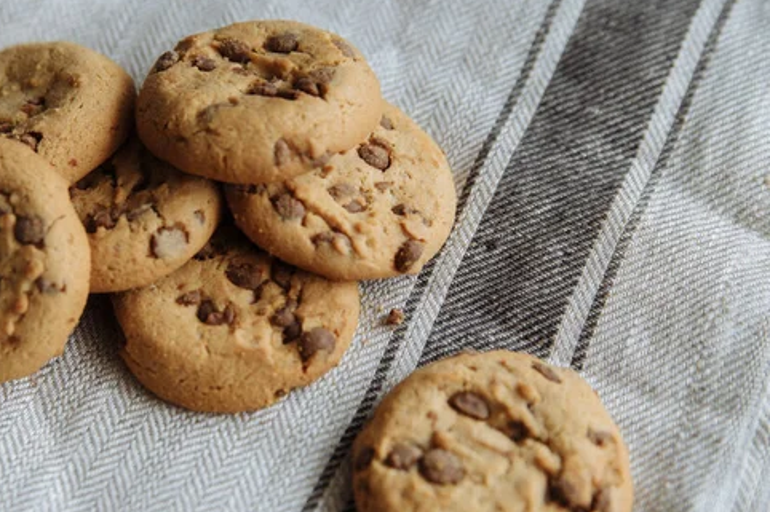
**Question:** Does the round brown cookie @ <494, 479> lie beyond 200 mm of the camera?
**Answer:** Yes

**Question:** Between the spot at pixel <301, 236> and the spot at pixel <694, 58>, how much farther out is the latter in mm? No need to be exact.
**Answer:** About 53 mm.

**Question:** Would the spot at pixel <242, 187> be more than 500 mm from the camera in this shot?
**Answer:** No

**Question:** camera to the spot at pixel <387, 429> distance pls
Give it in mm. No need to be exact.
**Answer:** 308 mm, roughly.

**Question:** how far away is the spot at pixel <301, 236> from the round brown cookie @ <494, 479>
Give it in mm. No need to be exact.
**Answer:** About 68 mm apart.

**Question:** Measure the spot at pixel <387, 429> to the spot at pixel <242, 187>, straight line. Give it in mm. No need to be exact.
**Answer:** Close to 63 mm.

